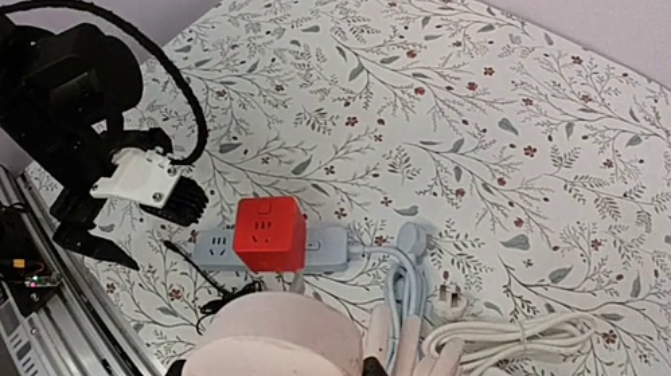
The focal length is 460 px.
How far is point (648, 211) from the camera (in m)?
0.41
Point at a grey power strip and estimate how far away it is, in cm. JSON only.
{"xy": [326, 241], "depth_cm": 47.6}
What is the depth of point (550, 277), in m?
0.41
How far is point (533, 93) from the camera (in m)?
0.55
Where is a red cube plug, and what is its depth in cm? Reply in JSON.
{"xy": [269, 242], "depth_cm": 42.8}
